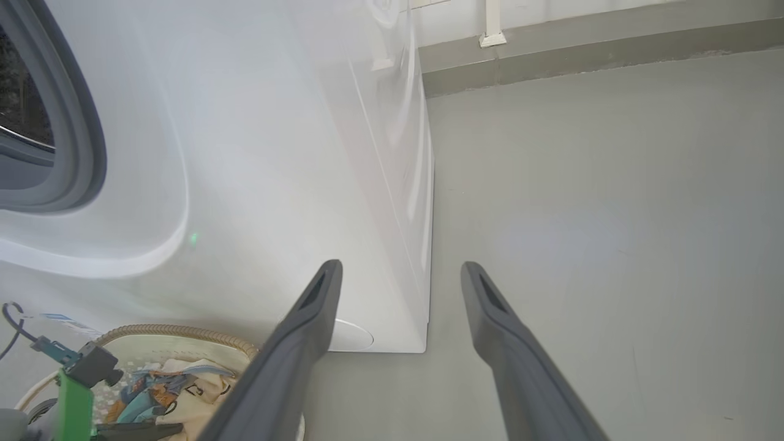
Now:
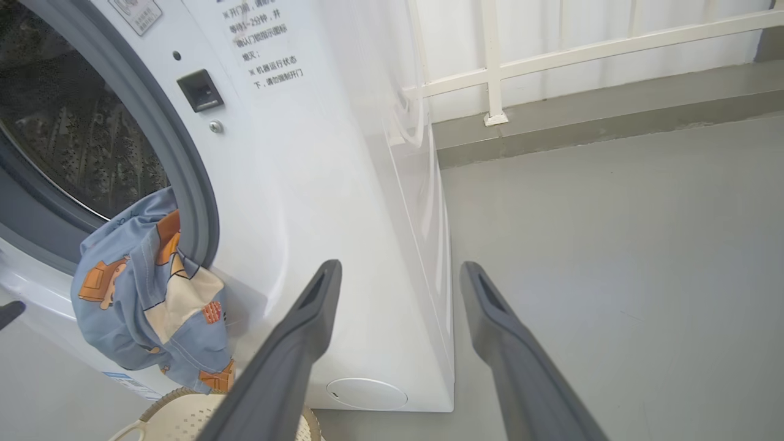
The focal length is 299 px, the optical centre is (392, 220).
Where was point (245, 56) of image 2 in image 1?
out of view
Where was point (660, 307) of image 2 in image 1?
[660, 246]
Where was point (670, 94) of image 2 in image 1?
[689, 17]
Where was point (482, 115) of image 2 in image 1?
[478, 36]
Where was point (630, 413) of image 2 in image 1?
[619, 357]
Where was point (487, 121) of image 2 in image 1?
[483, 42]
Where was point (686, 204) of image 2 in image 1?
[696, 138]
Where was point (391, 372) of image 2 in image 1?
[351, 311]
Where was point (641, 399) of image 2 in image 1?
[632, 342]
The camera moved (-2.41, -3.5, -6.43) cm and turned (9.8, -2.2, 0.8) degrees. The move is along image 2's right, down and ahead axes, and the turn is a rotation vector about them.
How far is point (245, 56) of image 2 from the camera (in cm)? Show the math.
Same point in image 1: out of view, so can't triangulate
Depth by eye ~ 14.3 cm
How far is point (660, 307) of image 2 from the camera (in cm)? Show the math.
Same point in image 1: (660, 246)
Lens distortion: too large to triangulate
Depth by eye ~ 41.9 cm
